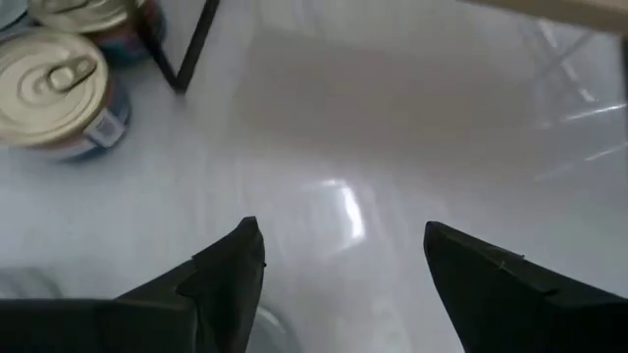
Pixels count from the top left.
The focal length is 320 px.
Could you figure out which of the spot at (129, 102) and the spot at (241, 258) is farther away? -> spot at (129, 102)
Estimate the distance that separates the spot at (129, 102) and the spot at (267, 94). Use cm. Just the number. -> 10.6
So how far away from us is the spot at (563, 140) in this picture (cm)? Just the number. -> 26.9
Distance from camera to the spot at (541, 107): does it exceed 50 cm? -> no
